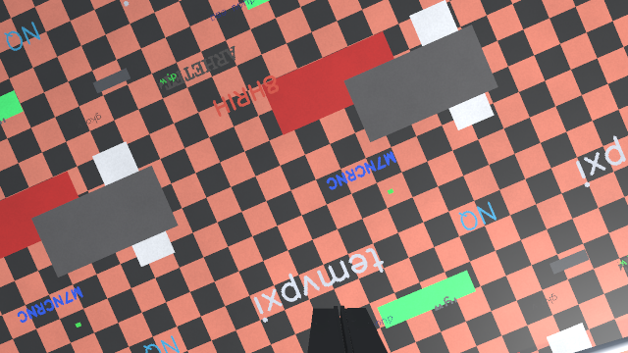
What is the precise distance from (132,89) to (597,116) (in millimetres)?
211

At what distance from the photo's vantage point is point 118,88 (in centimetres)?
23.7

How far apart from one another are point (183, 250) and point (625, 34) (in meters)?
0.222

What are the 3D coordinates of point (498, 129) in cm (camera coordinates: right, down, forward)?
(8.4, -2.1, 23.2)

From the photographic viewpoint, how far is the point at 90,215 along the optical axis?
0.239m

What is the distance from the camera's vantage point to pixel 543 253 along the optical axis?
0.765 feet

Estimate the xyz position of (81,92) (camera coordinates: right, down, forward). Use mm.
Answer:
(-107, -39, 237)

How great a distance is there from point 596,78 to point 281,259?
0.164 meters

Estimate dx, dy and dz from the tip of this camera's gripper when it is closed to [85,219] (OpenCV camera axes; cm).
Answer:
(-11.3, -2.0, 10.0)

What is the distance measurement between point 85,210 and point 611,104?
0.245m

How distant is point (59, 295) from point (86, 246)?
27mm

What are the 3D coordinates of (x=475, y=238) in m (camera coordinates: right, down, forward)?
(0.074, 0.028, 0.234)

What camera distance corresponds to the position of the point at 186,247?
238mm

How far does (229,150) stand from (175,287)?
0.226ft

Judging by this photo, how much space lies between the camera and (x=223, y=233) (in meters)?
0.238

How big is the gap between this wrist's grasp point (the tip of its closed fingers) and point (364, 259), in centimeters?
9.8

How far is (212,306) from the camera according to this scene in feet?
0.784

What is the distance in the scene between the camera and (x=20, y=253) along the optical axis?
0.241 metres

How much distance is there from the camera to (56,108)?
23.8 centimetres

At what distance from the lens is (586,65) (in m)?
0.229

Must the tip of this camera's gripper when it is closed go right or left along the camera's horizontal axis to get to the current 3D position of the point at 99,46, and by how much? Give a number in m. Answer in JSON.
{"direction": "left", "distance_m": 0.105}
